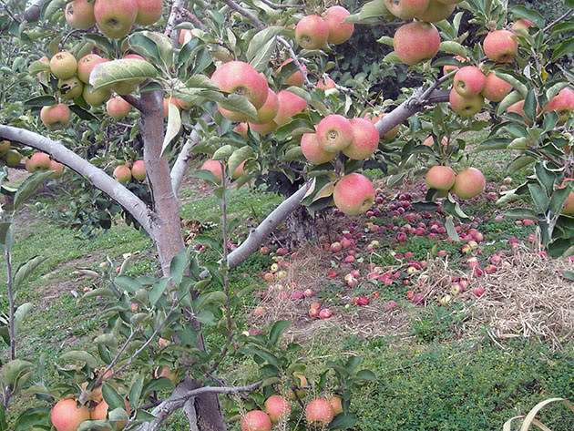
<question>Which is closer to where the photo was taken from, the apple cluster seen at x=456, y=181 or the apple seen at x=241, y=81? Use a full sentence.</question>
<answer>The nearer to the camera, of the apple cluster seen at x=456, y=181 and the apple seen at x=241, y=81, is the apple.</answer>
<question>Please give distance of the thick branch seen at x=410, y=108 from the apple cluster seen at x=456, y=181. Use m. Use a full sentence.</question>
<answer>The Euclidean distance from the thick branch seen at x=410, y=108 to the apple cluster seen at x=456, y=181 measures 0.25 metres.</answer>
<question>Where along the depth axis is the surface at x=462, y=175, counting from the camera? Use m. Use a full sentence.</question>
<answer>From the lens, the surface at x=462, y=175 is about 1.68 metres away.</answer>
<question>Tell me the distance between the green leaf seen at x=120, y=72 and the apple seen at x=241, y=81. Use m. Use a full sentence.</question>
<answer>The 3D distance between the green leaf seen at x=120, y=72 and the apple seen at x=241, y=81 comes to 0.19 metres.</answer>
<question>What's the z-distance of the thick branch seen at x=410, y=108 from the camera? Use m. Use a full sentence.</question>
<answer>The camera's distance to the thick branch seen at x=410, y=108 comes out to 1.49 metres.</answer>
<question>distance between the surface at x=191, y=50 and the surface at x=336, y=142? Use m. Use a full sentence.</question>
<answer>The estimated distance from the surface at x=336, y=142 to the surface at x=191, y=50 is 0.29 metres.</answer>
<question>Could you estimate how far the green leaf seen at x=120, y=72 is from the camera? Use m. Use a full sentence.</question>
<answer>The green leaf seen at x=120, y=72 sits 1.25 metres from the camera.</answer>
